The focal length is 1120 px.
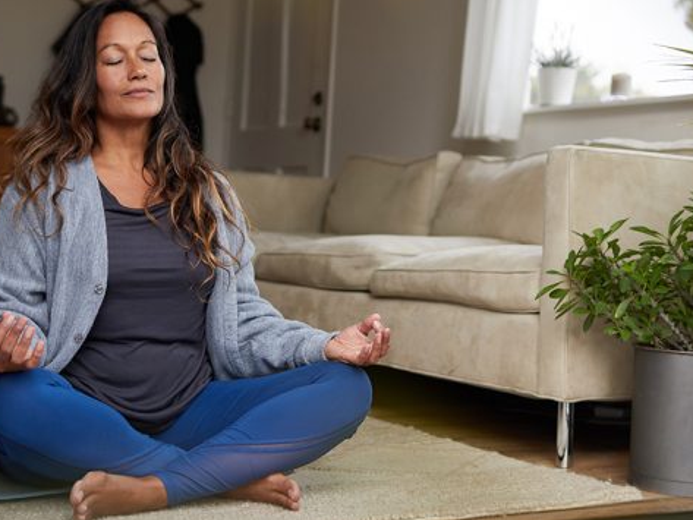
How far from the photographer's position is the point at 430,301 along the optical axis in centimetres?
286

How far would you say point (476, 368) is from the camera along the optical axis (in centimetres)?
264

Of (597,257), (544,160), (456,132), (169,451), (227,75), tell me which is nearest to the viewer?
(169,451)

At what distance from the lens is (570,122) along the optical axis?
4.05 m

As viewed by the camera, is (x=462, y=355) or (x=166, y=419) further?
(x=462, y=355)

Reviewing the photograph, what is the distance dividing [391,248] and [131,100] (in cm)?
145

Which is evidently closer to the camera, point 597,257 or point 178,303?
point 178,303

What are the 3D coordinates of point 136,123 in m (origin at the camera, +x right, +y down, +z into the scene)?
(-0.35, -0.23, 1.89)

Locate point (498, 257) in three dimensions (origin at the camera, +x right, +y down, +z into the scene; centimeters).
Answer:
(36, -1, 266)

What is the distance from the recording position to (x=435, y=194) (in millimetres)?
4043

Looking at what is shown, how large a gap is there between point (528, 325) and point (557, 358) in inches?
4.7

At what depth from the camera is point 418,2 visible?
4990 millimetres

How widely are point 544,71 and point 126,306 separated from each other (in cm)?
271

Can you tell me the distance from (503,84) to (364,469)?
7.50ft

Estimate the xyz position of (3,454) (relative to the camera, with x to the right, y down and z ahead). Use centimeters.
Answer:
(-54, 31, 177)

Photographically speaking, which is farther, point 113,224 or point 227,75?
point 227,75

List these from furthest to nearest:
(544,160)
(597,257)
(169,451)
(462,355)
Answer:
(544,160) → (462,355) → (597,257) → (169,451)

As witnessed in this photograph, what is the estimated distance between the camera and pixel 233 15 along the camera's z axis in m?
6.68

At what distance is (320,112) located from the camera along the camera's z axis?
228 inches

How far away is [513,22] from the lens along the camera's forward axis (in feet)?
13.6

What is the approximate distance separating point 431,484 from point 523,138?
2.43m

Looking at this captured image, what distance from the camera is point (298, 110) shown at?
605 cm

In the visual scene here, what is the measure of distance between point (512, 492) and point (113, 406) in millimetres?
758
